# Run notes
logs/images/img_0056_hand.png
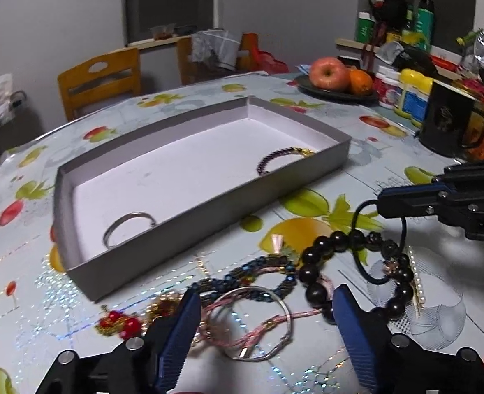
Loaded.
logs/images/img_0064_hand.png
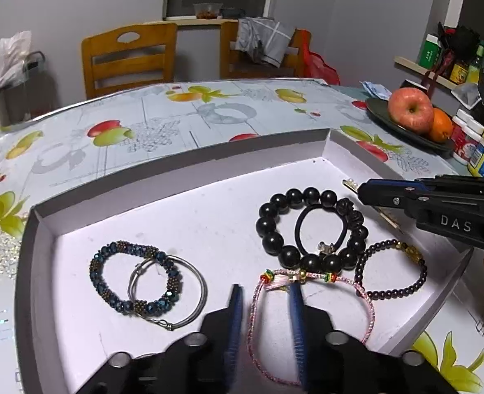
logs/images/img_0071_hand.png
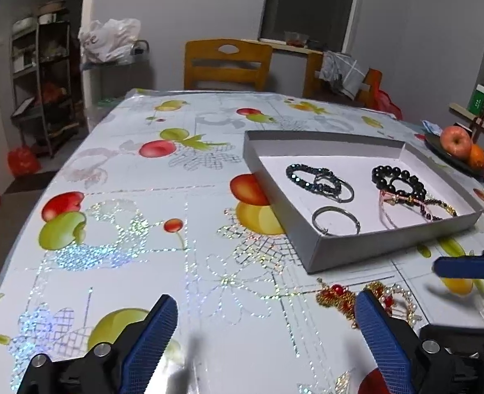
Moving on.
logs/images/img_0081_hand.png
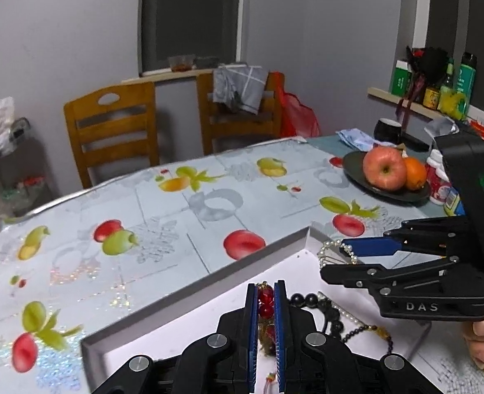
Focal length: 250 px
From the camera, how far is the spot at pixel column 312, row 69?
around 126.2 cm
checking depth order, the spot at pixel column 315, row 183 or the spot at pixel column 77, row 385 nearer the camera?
the spot at pixel column 77, row 385
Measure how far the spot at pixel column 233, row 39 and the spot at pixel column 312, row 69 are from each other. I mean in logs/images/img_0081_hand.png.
around 46.1 cm
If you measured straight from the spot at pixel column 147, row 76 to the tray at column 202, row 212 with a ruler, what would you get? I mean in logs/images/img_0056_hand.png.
around 131.4 cm
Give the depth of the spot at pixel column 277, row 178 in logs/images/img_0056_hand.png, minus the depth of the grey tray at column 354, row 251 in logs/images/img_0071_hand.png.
3.7 cm
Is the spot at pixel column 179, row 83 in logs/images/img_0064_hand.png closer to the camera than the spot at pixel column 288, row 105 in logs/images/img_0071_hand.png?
yes
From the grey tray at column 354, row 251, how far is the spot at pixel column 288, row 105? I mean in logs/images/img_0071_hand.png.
around 47.8 cm
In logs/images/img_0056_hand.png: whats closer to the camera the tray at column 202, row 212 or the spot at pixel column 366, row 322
the spot at pixel column 366, row 322
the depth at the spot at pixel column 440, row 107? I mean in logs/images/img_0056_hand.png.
around 29.1 cm
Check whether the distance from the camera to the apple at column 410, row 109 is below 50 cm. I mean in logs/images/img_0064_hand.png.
yes
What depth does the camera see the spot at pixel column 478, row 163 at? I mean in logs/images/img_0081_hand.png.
around 8.6 cm
